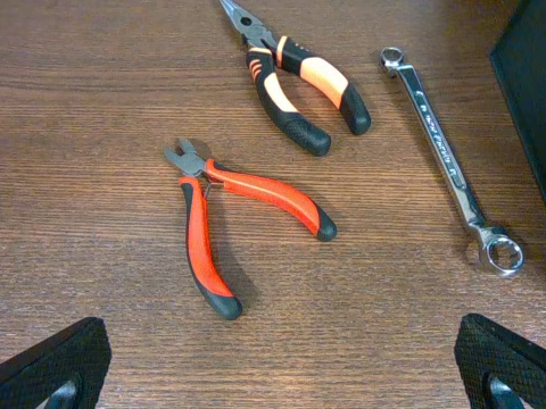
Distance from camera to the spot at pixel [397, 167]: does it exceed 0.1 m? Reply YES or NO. YES.
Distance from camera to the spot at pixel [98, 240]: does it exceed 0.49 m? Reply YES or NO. NO.
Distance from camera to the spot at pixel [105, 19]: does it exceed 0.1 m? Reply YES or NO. YES.
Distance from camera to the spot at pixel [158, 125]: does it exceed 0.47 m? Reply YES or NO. NO.
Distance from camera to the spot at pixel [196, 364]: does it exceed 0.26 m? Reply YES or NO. NO.
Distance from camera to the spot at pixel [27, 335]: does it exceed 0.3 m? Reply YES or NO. NO.
